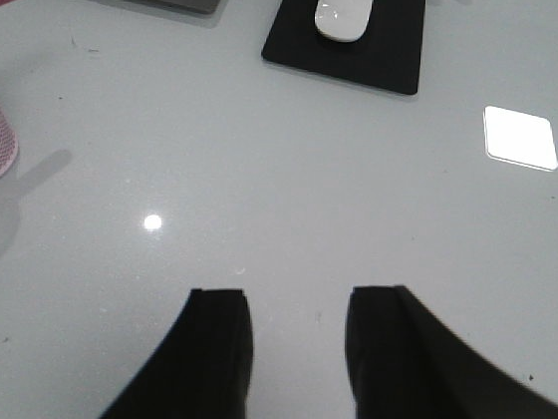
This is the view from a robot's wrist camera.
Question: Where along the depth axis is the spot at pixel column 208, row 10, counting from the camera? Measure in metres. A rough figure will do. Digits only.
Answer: 0.52

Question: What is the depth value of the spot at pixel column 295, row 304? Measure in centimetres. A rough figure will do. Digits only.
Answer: 35

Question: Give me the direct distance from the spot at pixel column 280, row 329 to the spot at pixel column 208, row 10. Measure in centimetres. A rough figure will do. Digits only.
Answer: 35

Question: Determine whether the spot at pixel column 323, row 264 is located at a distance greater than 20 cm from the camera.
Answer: Yep.

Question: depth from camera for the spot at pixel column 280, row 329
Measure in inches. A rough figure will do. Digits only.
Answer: 13

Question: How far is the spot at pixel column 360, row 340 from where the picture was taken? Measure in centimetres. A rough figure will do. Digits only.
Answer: 9

